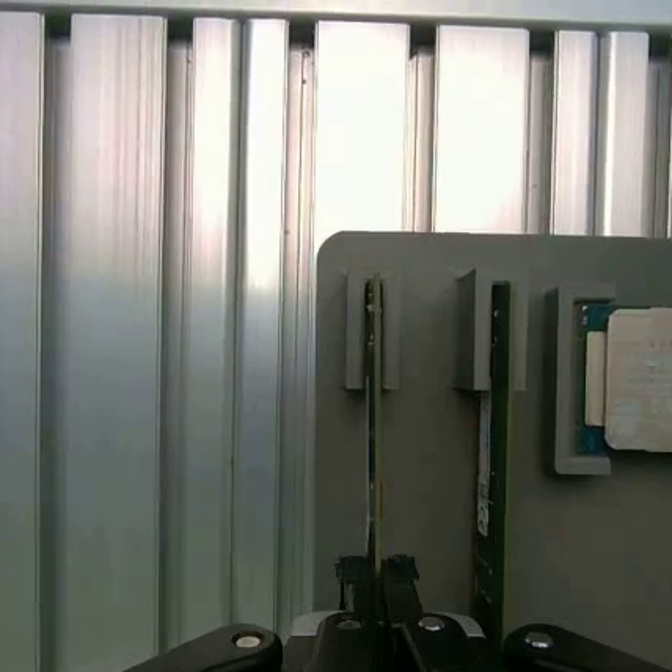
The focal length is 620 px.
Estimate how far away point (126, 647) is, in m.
0.206
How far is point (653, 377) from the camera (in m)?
0.184
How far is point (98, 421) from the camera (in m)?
0.204
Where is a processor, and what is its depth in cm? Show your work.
Location: (668, 377)
Edges: (661, 450), (663, 307)
Apparent size = √((663 - 661)² + (450 - 307)²) = 143 px
Physical size ≈ 4.3 cm
Depth = focal length · physical size / apparent size = 620 · 4.3 / 143 = 18.6 cm
